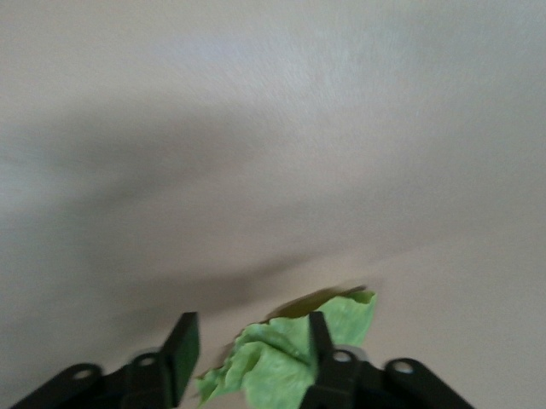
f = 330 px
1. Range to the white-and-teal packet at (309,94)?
No white-and-teal packet in this image
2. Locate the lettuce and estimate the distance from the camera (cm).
(281,362), 22.9 centimeters
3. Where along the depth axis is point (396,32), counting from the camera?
18.8 centimeters
